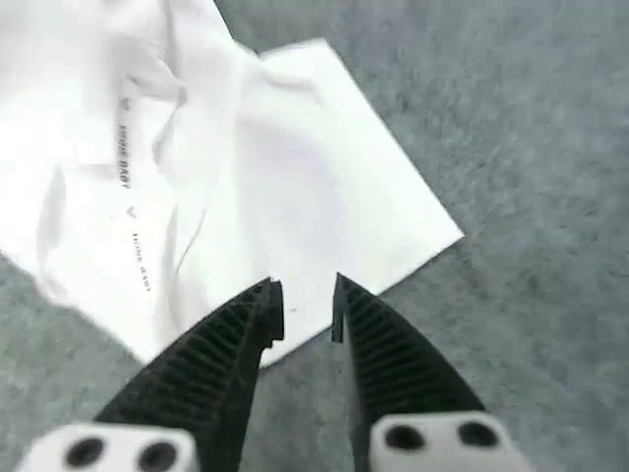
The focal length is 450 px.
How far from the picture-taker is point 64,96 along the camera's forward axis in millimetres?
213

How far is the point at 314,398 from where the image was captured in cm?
21.1

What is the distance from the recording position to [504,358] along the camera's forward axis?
201mm

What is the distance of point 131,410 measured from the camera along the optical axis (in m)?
0.09

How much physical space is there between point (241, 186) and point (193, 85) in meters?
0.05

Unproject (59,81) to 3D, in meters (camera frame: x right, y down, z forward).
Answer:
(-0.118, -0.070, 0.213)

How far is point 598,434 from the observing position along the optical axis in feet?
0.65

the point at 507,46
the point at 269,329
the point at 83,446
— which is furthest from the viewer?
the point at 507,46

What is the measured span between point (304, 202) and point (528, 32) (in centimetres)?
12.0

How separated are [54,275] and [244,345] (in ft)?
0.52

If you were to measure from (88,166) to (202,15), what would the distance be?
8.9cm

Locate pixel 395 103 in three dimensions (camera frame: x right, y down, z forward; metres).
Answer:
(0.038, -0.056, 0.198)

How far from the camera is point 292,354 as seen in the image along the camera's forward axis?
0.21 m

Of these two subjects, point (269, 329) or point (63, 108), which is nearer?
point (269, 329)

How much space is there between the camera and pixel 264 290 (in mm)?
129

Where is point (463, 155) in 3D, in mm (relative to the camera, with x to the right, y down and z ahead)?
(68, -32, 196)

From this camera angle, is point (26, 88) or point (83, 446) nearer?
point (83, 446)

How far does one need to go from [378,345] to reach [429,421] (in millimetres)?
26

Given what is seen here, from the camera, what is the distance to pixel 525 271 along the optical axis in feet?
0.65

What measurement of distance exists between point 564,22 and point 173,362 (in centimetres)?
20.2

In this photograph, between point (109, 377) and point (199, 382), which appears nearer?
point (199, 382)

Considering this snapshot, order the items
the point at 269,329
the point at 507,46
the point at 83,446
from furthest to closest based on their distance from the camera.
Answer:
the point at 507,46
the point at 269,329
the point at 83,446

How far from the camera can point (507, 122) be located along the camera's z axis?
19.3 cm
